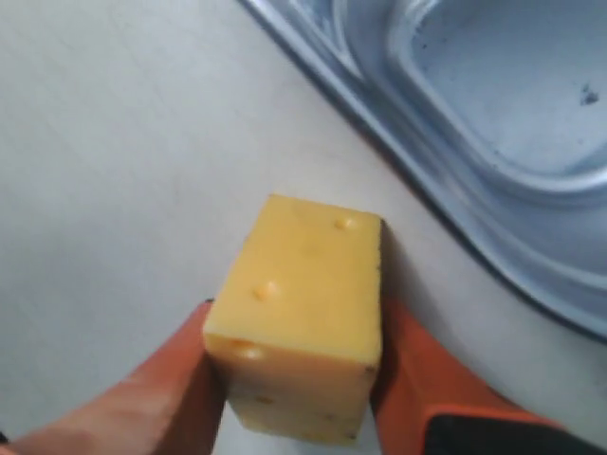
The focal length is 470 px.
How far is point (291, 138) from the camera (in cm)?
12.8
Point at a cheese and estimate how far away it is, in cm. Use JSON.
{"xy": [291, 332], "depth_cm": 8.8}
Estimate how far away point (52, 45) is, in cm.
13.8
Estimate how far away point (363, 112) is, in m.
0.123
